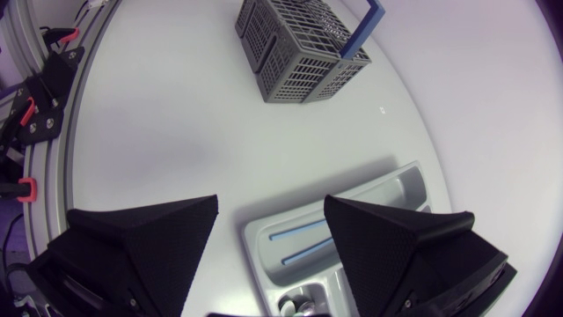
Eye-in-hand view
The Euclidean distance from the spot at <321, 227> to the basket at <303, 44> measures 0.242 metres.
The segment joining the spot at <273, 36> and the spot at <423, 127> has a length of 0.590 metres.
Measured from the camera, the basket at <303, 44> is 0.214 metres away.
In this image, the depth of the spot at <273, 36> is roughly 0.239 metres.
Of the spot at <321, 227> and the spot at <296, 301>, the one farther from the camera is the spot at <321, 227>.
